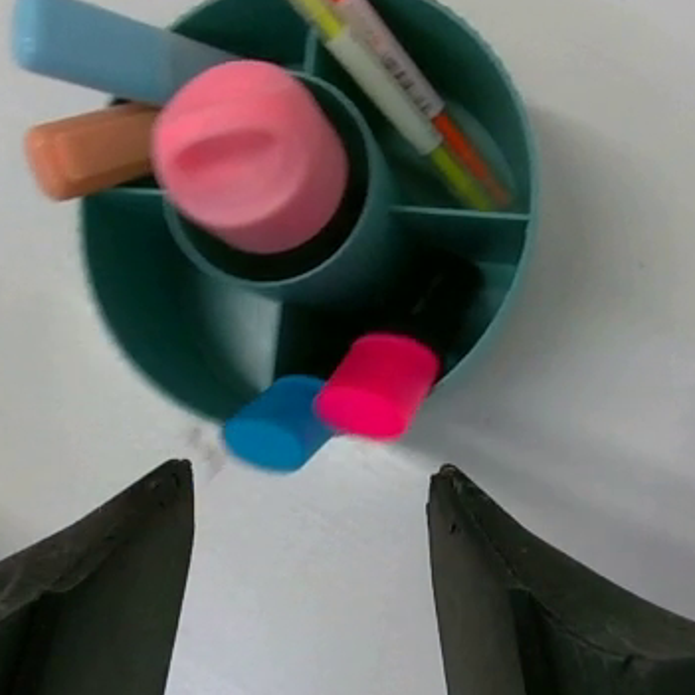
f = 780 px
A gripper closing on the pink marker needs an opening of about 4.9 centimeters.
